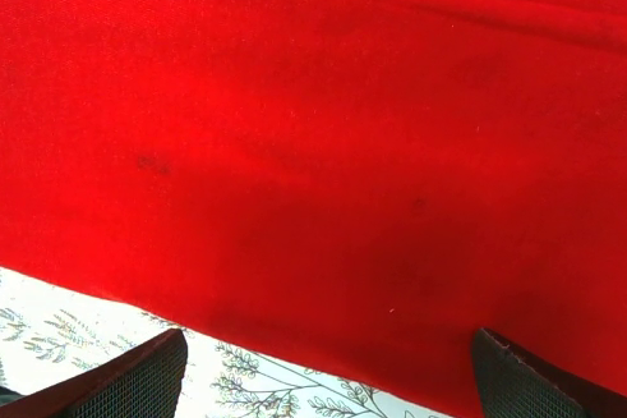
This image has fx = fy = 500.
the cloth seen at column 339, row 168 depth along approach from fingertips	0.033 meters
